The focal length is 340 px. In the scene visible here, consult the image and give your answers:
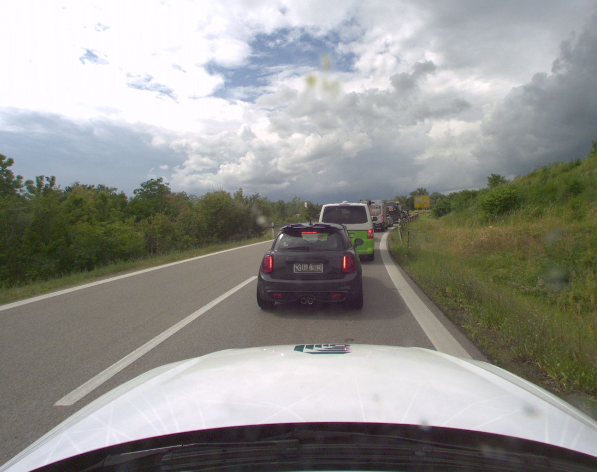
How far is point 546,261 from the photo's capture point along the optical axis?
7.18 metres

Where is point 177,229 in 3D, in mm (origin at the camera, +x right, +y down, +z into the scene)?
(-8833, -546, 26001)

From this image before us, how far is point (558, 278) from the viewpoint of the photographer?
24.0 ft

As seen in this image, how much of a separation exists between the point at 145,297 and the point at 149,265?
191 inches

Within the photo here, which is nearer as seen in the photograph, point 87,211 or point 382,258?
point 382,258

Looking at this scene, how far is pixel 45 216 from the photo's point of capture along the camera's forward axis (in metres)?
15.5

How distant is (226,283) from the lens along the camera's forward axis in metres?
8.11

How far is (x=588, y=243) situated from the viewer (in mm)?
8070

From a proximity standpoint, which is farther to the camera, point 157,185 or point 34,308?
point 157,185

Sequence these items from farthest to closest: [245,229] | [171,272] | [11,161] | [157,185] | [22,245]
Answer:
[157,185] → [245,229] → [11,161] → [22,245] → [171,272]

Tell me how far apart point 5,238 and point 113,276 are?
705 cm

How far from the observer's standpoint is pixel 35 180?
21.2 metres

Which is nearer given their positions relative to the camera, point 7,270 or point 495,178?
point 7,270

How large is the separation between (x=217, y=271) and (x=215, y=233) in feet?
68.8

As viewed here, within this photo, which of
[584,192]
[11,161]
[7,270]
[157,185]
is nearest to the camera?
[7,270]

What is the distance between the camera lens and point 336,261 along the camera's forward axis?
5380 mm

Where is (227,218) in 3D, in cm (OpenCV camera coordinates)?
(-636, -161, 3156)

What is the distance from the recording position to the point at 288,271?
549 centimetres

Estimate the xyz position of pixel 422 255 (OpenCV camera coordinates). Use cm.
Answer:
(440, 65, 1190)

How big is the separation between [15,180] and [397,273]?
2058cm

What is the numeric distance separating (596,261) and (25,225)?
21.1 m

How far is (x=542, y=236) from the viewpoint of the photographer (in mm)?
10062

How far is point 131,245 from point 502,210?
75.6ft
